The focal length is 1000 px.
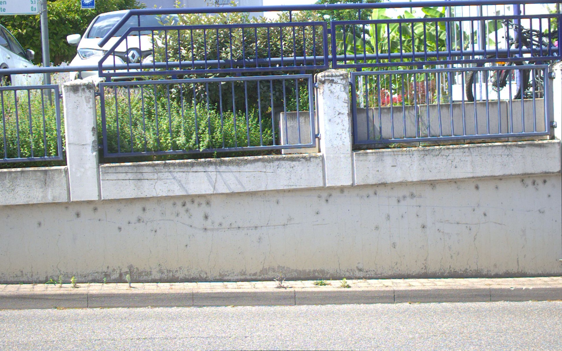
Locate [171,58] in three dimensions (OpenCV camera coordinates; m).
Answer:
(-1.20, -1.26, 11.22)

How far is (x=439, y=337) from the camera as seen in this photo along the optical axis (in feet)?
27.6

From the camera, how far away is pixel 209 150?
10150 mm

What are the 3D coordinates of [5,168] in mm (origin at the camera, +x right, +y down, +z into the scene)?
(-2755, -37, 10090)

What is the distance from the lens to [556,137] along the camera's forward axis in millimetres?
10633

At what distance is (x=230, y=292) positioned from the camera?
9845mm

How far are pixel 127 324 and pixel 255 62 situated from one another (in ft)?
10.4

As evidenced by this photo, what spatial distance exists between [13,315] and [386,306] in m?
3.58

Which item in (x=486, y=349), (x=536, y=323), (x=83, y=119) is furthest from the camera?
(x=83, y=119)

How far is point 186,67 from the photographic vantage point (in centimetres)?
1032

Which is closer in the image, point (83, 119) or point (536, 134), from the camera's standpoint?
point (83, 119)

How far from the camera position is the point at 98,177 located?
9914 millimetres

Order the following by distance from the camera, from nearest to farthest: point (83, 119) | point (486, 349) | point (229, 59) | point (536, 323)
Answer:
point (486, 349)
point (536, 323)
point (83, 119)
point (229, 59)

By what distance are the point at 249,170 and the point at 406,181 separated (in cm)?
162

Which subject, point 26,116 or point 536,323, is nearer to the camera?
point 536,323

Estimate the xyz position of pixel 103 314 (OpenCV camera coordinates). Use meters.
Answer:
(-1.64, 1.32, 9.36)

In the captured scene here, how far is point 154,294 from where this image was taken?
9.74m

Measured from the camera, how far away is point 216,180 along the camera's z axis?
1006 centimetres

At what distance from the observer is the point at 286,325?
29.4 feet

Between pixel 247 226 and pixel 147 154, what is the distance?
4.11 feet

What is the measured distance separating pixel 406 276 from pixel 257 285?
1.59 meters

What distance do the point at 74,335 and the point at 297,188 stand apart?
2.92 m

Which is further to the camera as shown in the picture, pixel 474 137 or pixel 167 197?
pixel 474 137
